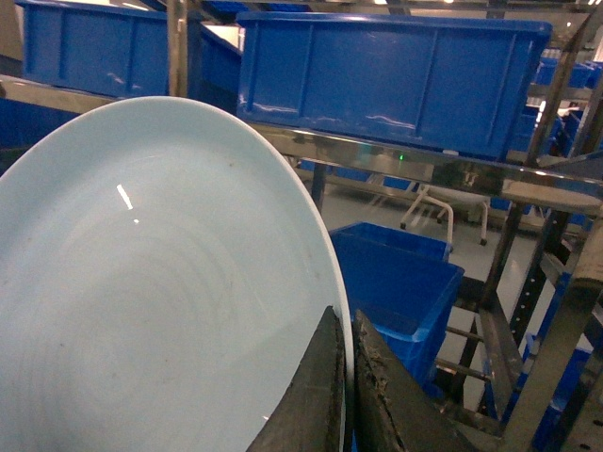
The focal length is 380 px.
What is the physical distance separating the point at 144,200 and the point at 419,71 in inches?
20.20

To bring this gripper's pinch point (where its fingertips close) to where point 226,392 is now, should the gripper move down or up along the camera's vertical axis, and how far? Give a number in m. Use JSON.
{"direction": "down", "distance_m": 0.025}

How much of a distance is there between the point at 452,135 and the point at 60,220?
516mm

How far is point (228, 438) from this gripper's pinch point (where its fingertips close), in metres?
0.05

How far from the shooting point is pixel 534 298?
1.12 meters

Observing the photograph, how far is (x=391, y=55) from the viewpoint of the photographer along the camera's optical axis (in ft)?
1.83

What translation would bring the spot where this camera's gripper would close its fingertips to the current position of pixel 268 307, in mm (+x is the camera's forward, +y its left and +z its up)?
(12, 20, 1)

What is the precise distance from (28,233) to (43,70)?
3.178ft

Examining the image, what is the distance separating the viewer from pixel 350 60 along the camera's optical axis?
0.59m

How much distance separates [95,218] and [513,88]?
543mm

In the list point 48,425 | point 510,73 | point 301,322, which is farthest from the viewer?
point 510,73

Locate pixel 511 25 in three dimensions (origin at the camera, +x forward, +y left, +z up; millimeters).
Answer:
(488, -266, 271)

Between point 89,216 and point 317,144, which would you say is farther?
point 317,144

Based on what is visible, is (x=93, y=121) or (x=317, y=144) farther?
(x=317, y=144)

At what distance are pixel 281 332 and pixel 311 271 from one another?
0.070 ft

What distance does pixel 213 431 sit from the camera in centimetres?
11.0

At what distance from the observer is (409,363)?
0.52 meters

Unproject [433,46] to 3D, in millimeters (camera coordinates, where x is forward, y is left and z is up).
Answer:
(528, -179, 264)

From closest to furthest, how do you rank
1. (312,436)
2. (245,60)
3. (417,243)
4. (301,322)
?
1. (312,436)
2. (301,322)
3. (245,60)
4. (417,243)

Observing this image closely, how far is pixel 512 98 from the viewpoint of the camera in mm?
509

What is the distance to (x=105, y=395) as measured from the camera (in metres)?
0.13

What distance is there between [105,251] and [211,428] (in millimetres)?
78

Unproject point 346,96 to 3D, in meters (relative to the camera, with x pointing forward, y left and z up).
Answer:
(0.600, -0.063, 0.219)

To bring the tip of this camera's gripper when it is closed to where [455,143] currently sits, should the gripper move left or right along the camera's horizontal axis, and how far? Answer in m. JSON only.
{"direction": "right", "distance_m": 0.205}

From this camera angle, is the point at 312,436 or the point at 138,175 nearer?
the point at 312,436

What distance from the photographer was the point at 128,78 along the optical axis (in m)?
0.80

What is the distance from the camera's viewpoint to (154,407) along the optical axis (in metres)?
0.12
